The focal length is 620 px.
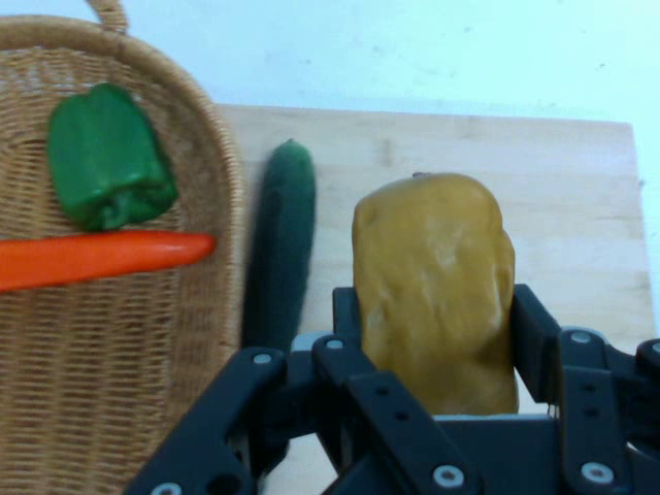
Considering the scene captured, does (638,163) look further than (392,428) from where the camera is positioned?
Yes

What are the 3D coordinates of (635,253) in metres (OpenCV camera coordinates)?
(0.219, 0.005, 0.452)

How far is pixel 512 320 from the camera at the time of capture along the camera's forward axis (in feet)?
0.59

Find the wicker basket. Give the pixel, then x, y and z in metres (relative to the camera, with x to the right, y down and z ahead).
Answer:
(156, 340), at (-0.113, 0.061, 0.405)

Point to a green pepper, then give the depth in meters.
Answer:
(106, 158), 0.371 meters

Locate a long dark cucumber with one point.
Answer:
(281, 248)

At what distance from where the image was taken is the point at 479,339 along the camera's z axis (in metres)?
0.17

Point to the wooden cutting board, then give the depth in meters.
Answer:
(578, 196), 0.462 meters

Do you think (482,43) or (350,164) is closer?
(350,164)

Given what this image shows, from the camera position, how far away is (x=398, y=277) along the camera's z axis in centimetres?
17.8

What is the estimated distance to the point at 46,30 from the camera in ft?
1.30

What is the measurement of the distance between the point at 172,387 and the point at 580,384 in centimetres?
31.7

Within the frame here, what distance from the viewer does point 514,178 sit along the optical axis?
46.2cm

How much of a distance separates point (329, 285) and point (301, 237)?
0.04 m

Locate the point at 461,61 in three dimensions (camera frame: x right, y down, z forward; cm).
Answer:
(10.4, -14.8, 49.9)

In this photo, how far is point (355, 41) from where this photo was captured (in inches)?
19.59

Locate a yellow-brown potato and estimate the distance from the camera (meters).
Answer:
[435,278], 0.177 meters

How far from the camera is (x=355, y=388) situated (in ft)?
0.39

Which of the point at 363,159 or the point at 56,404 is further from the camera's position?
the point at 363,159

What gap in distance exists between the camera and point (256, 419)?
5.10 inches

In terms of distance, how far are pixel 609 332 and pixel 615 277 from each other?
4.0 cm

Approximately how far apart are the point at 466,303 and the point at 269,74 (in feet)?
1.16

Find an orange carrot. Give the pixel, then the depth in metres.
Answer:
[98, 258], 0.387 metres
